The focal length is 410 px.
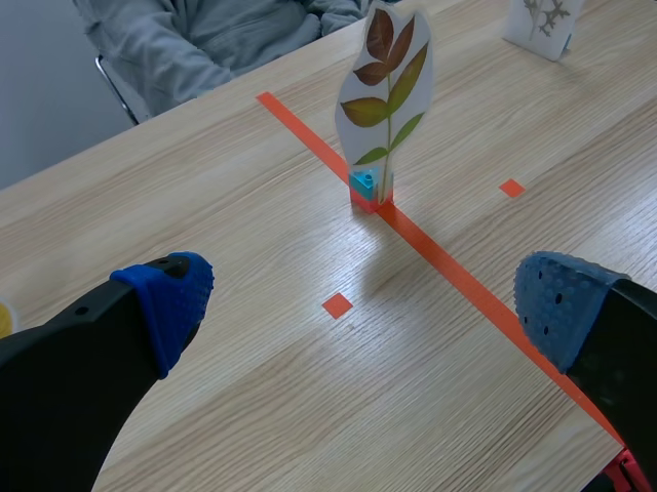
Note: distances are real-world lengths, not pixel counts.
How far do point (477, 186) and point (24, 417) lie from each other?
0.416m

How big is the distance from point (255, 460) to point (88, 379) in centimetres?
25.2

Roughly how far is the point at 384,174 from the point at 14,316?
347 mm

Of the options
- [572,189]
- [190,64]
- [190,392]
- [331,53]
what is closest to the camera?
[190,392]

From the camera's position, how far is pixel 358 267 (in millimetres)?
375

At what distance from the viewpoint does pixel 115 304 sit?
0.080 m

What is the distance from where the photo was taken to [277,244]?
40.1 cm

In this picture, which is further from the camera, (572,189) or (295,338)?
(572,189)

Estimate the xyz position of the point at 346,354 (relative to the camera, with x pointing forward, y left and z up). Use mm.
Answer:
(330, -12, -81)

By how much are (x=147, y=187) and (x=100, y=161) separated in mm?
95

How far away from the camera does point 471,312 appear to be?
337 mm

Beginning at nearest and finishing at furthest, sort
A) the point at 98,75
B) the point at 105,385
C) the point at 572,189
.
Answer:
the point at 105,385 < the point at 572,189 < the point at 98,75

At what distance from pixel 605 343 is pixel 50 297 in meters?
0.460

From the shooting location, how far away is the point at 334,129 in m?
0.492

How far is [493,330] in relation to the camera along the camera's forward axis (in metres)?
0.327

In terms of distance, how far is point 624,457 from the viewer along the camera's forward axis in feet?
0.880

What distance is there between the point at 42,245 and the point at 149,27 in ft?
1.556

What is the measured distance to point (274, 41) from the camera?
76.2cm

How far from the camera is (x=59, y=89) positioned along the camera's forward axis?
2.817 ft

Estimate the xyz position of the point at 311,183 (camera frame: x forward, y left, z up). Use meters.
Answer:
(0.443, 0.022, 0.078)

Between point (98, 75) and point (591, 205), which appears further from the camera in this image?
point (98, 75)

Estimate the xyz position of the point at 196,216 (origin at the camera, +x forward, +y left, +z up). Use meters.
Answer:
(0.435, 0.146, 0.041)

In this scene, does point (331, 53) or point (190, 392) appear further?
point (331, 53)
